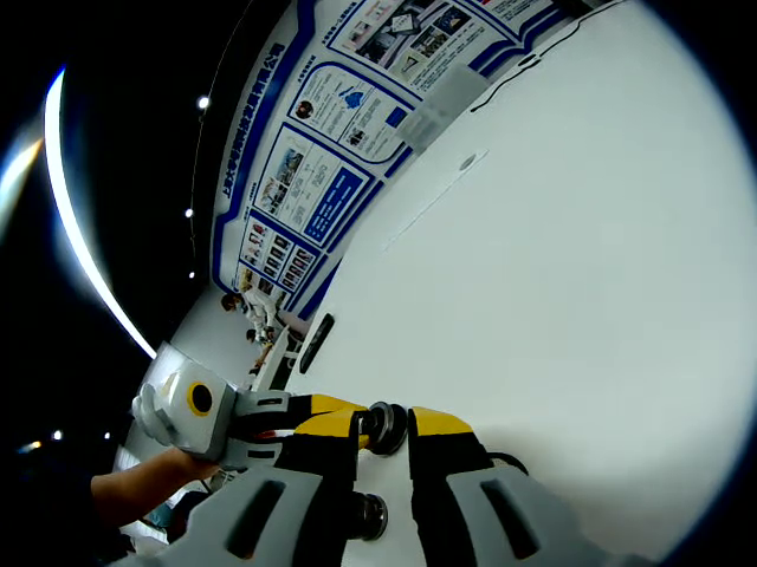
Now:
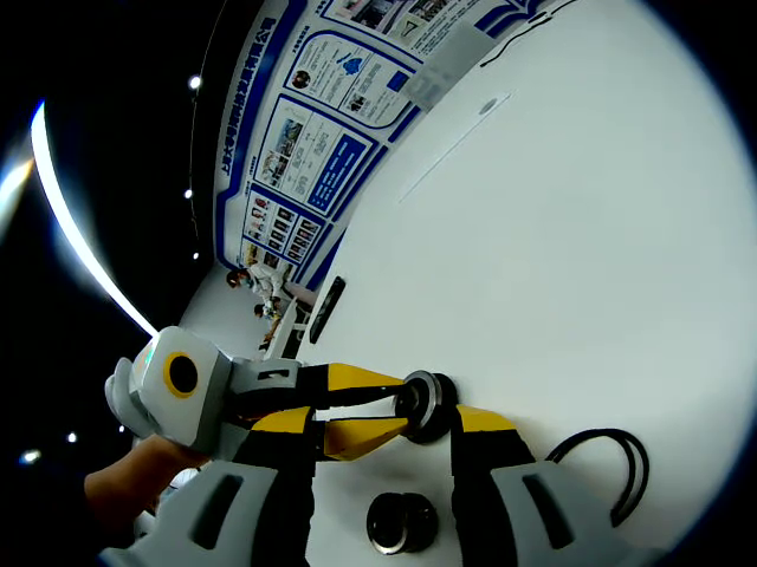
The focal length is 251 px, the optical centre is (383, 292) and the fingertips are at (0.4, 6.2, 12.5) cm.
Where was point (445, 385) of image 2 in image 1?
[397, 413]
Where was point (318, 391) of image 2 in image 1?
[307, 412]
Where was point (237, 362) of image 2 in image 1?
[240, 392]
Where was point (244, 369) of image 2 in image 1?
[246, 397]
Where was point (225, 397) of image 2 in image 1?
[231, 418]
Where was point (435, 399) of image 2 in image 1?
[388, 423]
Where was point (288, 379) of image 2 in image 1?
[281, 405]
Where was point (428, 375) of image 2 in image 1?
[386, 405]
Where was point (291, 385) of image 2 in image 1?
[283, 410]
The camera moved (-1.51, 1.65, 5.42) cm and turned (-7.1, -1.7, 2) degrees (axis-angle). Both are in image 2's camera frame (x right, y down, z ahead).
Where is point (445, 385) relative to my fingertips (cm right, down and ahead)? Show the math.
In image 1: (397, 413)
Lens distortion: small
Without the rotation = (397, 413) rotated by (7.1, 1.7, -2) degrees = (407, 376)
Shift in x = 407 - 445 = -38 px
Pixels from centre = 407 - 383 = 24 px
Depth = (focal length · move right - pixels from centre · move ahead) / shift = (251 · (-1.51) - 24 · 5.42) / (-38) = (-379.01 - 130.08) / (-38) = -509.09 / (-38) = 13.4 cm
Right of the camera ≈ 3.5 cm
Down from the camera ≈ 5.4 cm
Offset = (right, down, depth) - fingertips = (3.5, 5.4, 13.4) - (0.4, 6.2, 12.5) = (3.1, -0.8, 0.9) cm
Is that point where the fingertips would close? maybe
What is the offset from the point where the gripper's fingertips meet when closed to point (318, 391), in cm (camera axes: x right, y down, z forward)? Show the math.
In image 1: (307, 412)
Lens distortion: too large to triangulate
Depth ≈ 14.4 cm
Right of the camera ≈ -4.0 cm
Down from the camera ≈ 6.2 cm
Offset = (right, down, depth) - fingertips = (-4.0, 6.2, 14.4) - (0.4, 6.2, 12.5) = (-4.4, 0.0, 1.9) cm
Is that point where the fingertips would close? no
